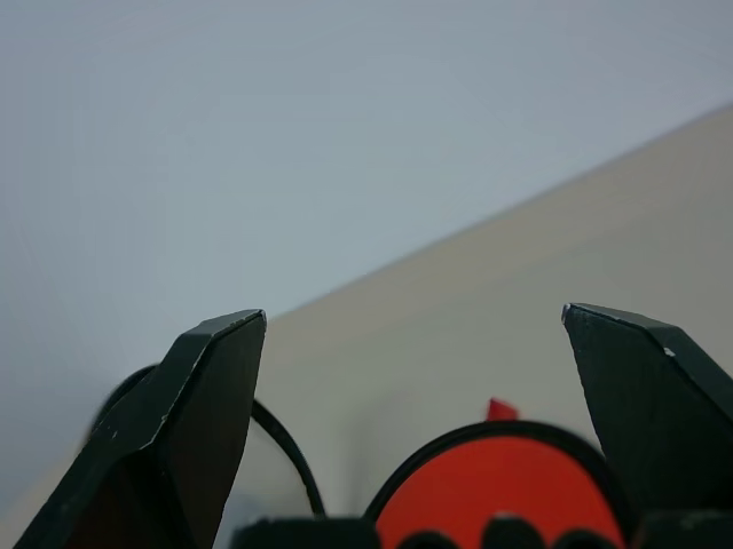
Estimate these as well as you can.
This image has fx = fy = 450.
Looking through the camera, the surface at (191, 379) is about 6.7 centimetres away.
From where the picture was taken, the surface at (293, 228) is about 59.3 centimetres away.
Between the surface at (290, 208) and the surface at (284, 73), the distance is 16.1 centimetres.
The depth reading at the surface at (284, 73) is 49.5 centimetres.
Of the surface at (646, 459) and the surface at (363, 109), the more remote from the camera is the surface at (363, 109).
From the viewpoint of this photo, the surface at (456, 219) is 58.3 centimetres away.
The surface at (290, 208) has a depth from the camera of 58.0 centimetres.
